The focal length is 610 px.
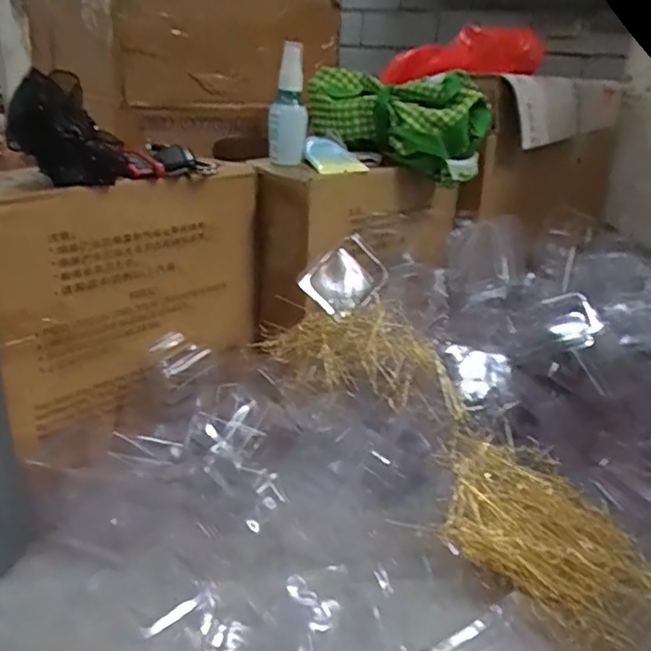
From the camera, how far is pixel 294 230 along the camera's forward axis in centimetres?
65.0

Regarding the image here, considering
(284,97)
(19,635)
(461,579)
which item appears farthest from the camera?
(284,97)

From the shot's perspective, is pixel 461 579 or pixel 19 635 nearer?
pixel 19 635

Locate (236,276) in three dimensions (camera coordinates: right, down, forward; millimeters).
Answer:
(-97, -53, 669)

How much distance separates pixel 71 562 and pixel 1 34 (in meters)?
2.240

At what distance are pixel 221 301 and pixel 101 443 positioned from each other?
0.192 m

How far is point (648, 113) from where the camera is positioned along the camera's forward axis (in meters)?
0.936

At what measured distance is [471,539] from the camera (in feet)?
1.517

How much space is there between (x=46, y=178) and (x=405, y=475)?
424 millimetres

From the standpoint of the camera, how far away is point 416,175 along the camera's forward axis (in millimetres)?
715

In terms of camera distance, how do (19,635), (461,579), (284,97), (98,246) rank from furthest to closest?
(284,97)
(98,246)
(461,579)
(19,635)

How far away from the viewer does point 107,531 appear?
51.2cm

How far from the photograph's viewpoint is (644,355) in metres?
0.680

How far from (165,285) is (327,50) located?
1.492ft

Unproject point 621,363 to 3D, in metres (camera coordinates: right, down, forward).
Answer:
(0.325, 0.042, 0.676)

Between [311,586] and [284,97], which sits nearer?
[311,586]

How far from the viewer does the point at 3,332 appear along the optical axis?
1.633ft

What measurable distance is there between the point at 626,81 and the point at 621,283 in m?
0.439

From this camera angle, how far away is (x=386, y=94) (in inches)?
27.56

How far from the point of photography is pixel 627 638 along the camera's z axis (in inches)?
17.46

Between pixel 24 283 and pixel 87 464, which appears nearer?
pixel 24 283

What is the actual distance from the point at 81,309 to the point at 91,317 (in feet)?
0.043

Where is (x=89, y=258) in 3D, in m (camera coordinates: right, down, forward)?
(-0.210, -0.060, 0.547)
